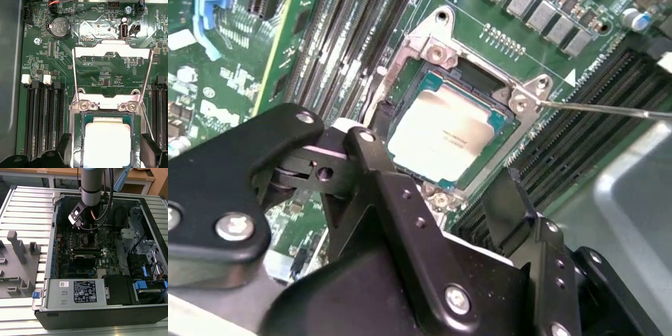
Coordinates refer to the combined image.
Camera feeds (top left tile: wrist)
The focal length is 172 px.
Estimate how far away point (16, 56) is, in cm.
17.3
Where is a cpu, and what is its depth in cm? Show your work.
Location: (106, 140)
Endpoints: (84, 142), (130, 142)
Size in the image = 130 - 84 = 46 px
Actual size ≈ 4.4 cm
Depth = focal length * actual size / size in the image = 172 * 4.4 / 46 = 16.5 cm
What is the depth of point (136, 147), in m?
0.166
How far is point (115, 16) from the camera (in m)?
0.181
